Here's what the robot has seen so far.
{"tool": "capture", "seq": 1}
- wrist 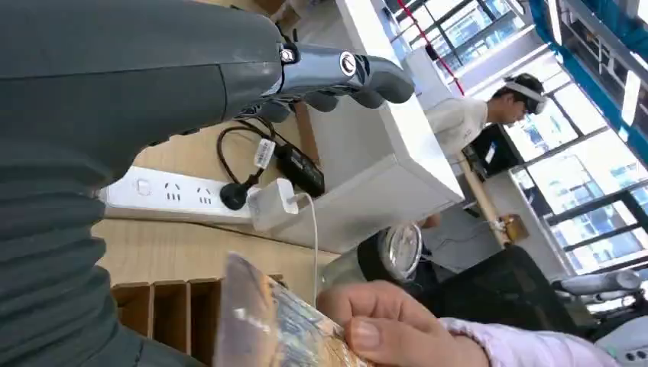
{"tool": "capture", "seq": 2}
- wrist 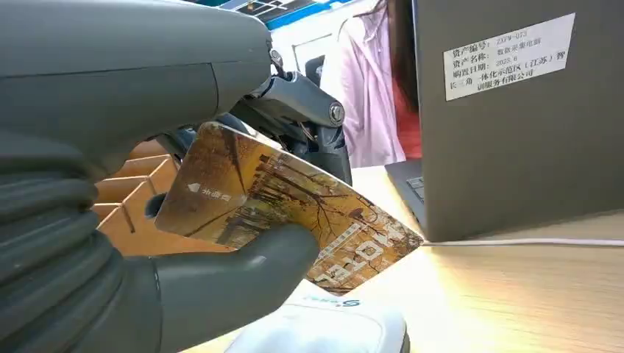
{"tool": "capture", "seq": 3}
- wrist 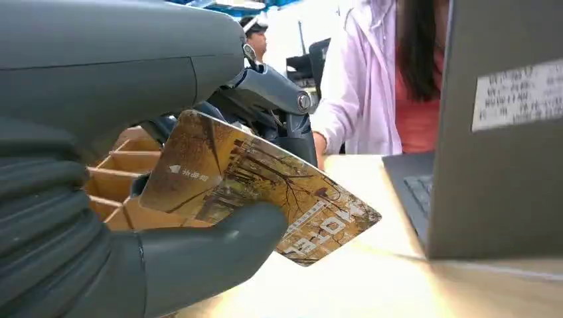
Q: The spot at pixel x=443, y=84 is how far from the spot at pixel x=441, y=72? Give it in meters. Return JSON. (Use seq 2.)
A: {"answer_m": 0.008}
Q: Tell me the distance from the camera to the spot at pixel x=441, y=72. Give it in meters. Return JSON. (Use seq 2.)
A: {"answer_m": 0.210}
